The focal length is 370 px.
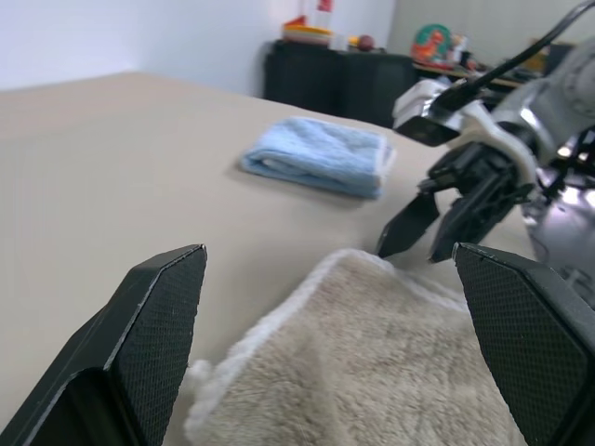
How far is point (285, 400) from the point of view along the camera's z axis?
15.0 cm

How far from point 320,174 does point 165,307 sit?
1.082ft

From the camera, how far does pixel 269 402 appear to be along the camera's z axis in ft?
0.482

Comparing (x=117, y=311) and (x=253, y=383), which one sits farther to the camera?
(x=253, y=383)

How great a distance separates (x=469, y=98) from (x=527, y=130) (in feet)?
0.223

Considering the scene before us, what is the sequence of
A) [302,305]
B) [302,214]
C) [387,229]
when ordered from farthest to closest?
[302,214] → [387,229] → [302,305]

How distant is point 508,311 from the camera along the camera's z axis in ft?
0.248

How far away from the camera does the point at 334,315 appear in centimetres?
22.2

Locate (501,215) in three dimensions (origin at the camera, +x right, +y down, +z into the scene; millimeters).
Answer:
(140, -8, 248)

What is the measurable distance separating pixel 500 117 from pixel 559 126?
0.042 metres

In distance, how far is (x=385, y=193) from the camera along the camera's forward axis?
0.418 m

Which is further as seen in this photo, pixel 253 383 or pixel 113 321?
pixel 253 383

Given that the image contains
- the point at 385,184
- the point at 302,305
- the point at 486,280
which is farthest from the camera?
the point at 385,184

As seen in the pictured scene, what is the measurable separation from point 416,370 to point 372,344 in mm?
27

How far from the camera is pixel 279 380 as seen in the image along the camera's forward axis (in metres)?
0.157

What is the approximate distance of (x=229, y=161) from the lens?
441 millimetres

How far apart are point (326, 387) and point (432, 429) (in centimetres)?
5.0

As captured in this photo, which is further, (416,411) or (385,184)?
(385,184)

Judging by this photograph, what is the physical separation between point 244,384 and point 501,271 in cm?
11.2

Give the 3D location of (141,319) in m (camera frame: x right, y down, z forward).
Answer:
(-0.028, 0.017, 0.065)

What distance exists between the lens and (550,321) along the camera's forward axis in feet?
0.207

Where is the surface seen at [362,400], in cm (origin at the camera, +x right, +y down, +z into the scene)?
(3.0, 8.0, 16.8)

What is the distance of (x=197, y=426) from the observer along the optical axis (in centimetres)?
13.6
